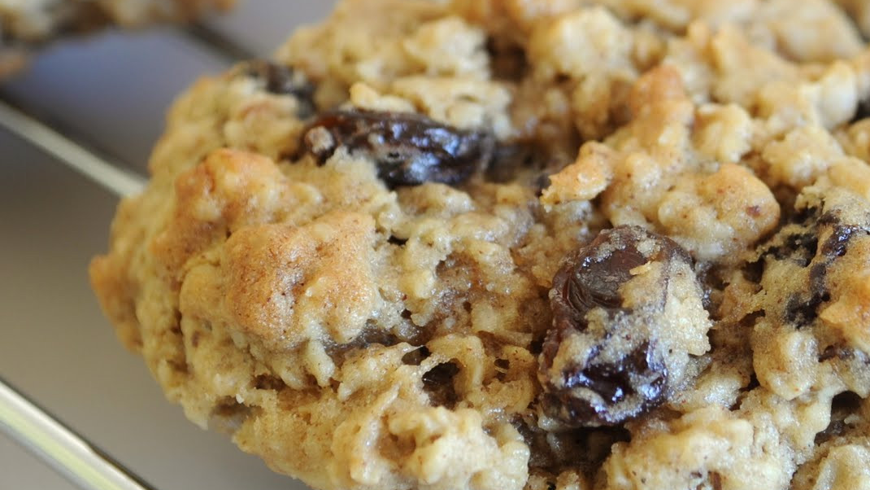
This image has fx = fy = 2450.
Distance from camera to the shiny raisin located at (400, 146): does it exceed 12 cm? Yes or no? Yes.
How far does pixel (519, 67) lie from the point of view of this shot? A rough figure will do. Roughly 17 cm.
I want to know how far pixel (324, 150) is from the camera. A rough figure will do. Roughly 16 cm.
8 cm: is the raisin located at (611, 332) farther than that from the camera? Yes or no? Yes.
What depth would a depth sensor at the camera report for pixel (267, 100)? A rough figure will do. Roughly 17 cm.
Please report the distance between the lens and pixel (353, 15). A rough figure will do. Roughly 18 cm.
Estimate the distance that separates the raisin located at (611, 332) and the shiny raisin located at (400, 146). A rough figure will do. Roughly 2 cm.
